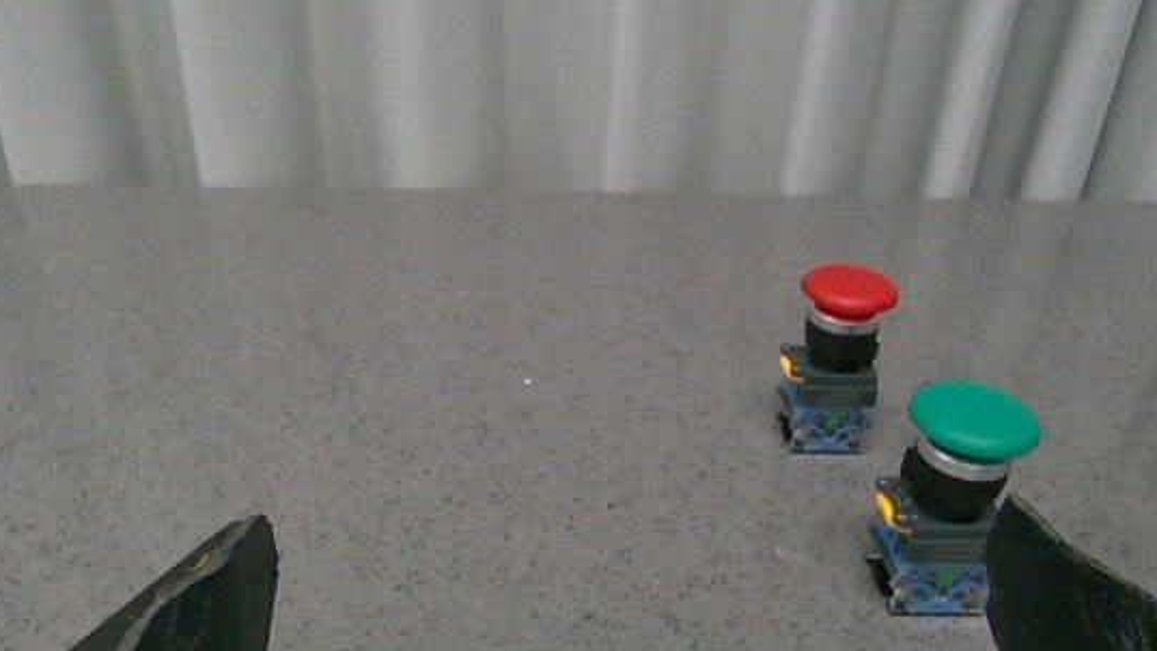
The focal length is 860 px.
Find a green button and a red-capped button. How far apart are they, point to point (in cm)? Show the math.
Green button: pixel (972, 419), depth ≈ 26.2 cm
Red-capped button: pixel (847, 289), depth ≈ 34.2 cm
Offset in the image plane ≈ 4.7 cm
Depth offset = 34.2 - 26.2 = 8.0 cm
Total distance = √(offset in the image plane² + depth offset²) = √(4.7² + 8.0²) = 9.3 cm
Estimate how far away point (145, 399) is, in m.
0.41
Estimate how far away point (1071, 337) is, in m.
0.47
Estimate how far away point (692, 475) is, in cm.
35.8
